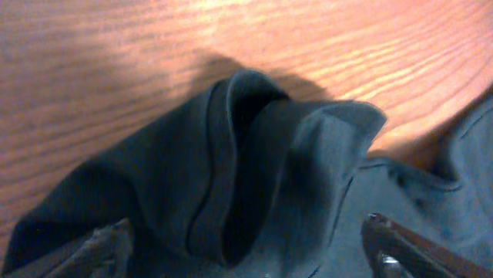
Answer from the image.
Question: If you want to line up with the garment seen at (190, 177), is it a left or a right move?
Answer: Left

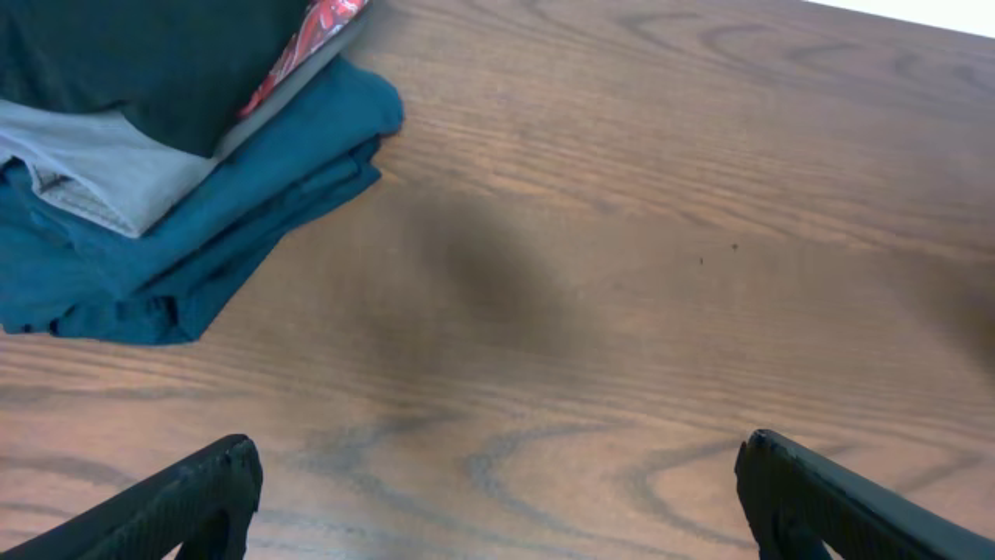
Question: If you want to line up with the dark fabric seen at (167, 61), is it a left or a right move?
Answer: Left

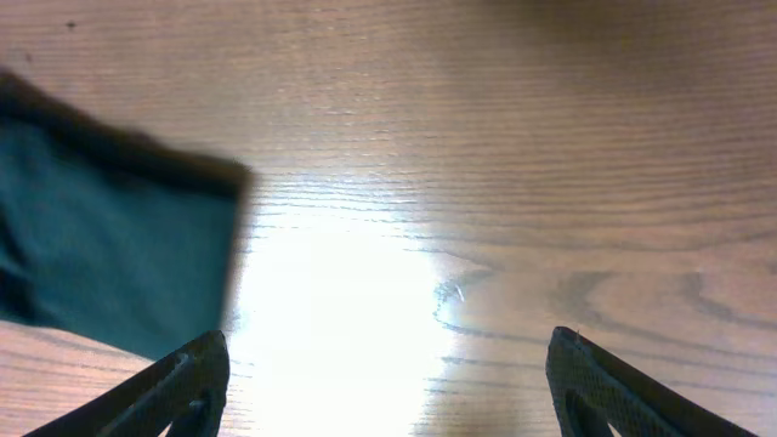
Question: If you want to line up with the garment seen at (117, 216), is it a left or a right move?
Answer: Left

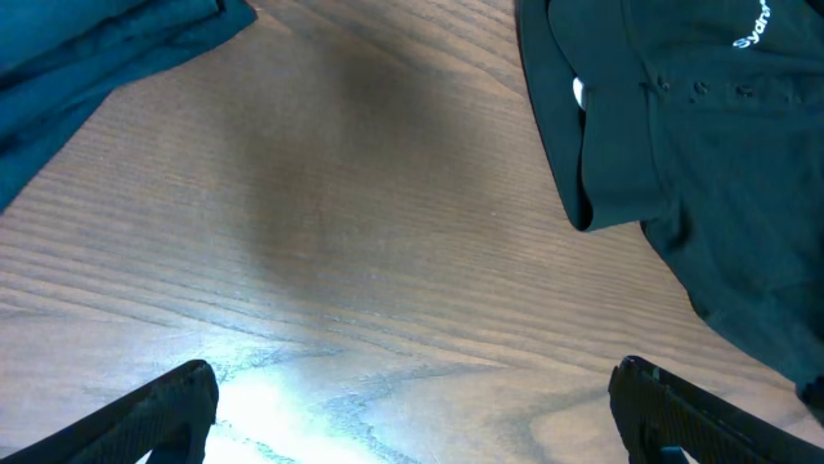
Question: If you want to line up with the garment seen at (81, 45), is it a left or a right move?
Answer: Left

